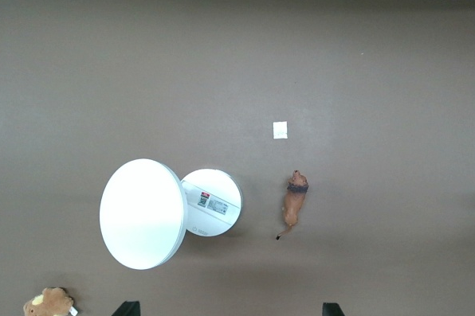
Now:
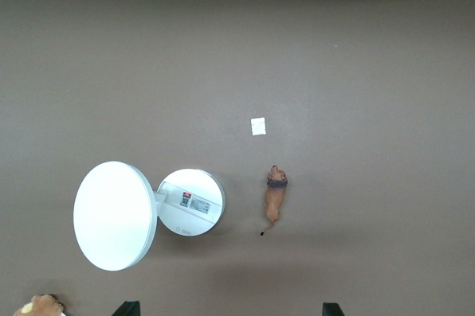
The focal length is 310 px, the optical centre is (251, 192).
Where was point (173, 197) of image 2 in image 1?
[191, 196]
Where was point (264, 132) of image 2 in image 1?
[285, 136]
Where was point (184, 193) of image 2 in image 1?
[202, 193]
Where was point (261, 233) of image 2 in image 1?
[277, 237]
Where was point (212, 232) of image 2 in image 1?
[227, 233]
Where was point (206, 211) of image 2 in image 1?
[223, 212]
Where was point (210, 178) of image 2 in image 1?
[230, 179]
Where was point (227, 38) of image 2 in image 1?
[254, 40]
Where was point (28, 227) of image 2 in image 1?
[42, 219]
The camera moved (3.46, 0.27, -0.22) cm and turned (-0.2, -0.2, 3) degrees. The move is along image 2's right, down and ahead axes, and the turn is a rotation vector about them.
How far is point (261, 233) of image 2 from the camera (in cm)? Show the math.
Match in image 1: (277, 237)
Lens distortion: small
Without the rotation = (277, 237) rotated by (0.2, 0.2, -3) degrees = (280, 234)
Parallax in x = 280 - 261 = 19 px
Pixels from centre = 280 - 251 = 29 px
Depth = (focal length * move right - pixels from centre * move ahead) / parallax = (310 * 3.46 - 29 * (-0.22)) / 19 = (1072.6 - (-6.38)) / 19 = 1078.98 / 19 = 56.8 cm
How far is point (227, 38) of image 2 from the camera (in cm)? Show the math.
Match in image 1: (254, 40)
Lens distortion: small
Without the rotation = (254, 40) rotated by (0.2, 0.2, -3) degrees = (247, 39)
Parallax in x = 247 - 227 = 20 px
Pixels from centre = 247 - 251 = -4 px
Depth = (focal length * move right - pixels from centre * move ahead) / parallax = (310 * 3.46 - (-4) * (-0.22)) / 20 = (1072.6 - 0.88) / 20 = 1071.72 / 20 = 53.6 cm
